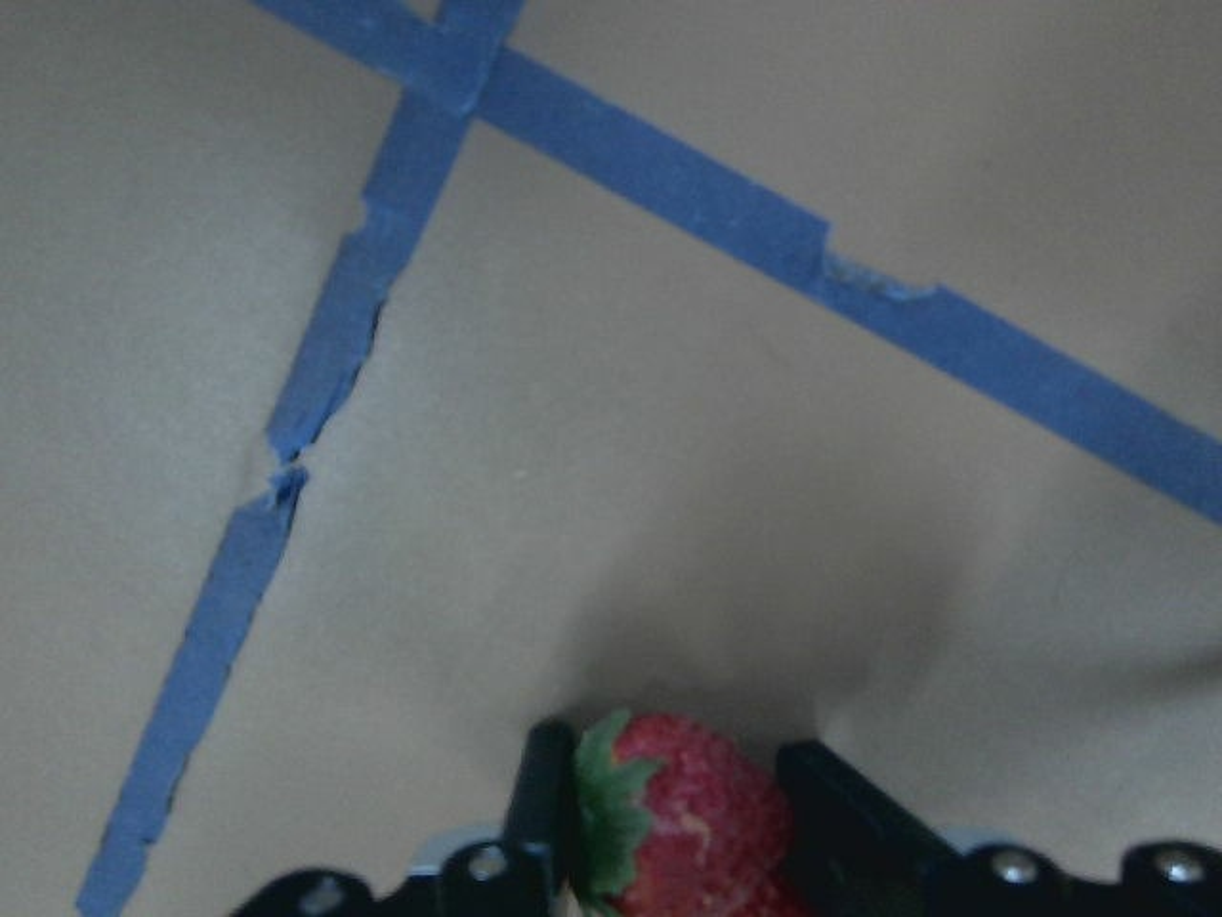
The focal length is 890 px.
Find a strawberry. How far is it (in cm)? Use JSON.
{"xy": [684, 822], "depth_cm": 12.6}
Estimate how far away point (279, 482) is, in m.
0.139
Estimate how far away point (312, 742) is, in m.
0.155
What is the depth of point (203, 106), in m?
0.123
